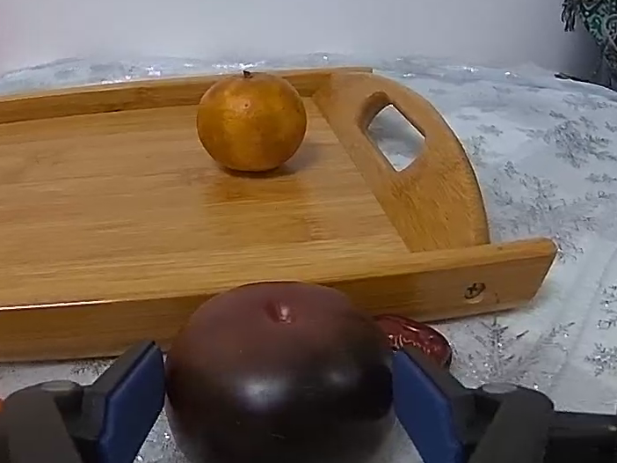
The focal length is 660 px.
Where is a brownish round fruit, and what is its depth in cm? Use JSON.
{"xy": [250, 121], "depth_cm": 30.3}
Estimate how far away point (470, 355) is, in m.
0.21
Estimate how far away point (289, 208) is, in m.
0.29
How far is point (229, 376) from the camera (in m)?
0.14
